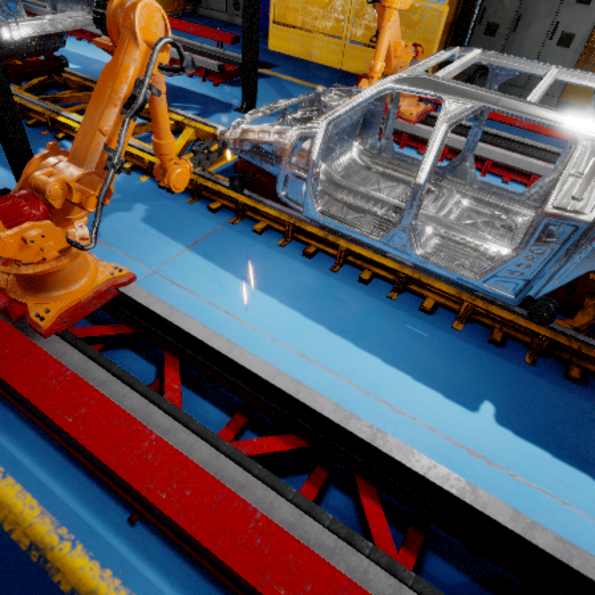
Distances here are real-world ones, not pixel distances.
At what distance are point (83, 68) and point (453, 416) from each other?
29.0ft

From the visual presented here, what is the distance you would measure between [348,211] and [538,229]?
1975mm

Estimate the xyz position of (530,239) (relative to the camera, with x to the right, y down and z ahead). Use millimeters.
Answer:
(1661, -410, 3068)

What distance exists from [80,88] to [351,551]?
7.80 meters

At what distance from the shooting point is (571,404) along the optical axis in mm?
3398

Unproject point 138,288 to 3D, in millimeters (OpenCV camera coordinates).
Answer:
(-1247, -66, 3314)

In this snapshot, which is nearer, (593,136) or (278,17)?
(593,136)

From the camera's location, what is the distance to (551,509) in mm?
2757

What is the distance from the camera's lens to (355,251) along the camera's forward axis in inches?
167

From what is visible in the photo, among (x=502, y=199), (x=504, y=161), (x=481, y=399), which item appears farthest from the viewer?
(x=504, y=161)

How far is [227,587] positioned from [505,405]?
237 centimetres

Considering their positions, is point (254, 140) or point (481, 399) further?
point (254, 140)

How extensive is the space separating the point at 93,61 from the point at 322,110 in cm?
604

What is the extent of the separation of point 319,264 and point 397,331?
3.58ft

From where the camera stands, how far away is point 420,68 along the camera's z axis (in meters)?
3.33

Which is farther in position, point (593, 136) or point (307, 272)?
point (307, 272)

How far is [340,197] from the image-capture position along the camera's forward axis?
4.68 meters

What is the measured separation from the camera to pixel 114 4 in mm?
2542

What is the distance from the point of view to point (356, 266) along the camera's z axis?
14.5 feet

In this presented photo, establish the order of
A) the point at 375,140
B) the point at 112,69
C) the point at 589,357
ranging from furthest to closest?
the point at 375,140
the point at 589,357
the point at 112,69

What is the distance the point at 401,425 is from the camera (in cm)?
310

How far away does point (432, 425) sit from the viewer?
3125 millimetres

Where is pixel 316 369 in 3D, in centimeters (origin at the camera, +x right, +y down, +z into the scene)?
(15, 58, 339)
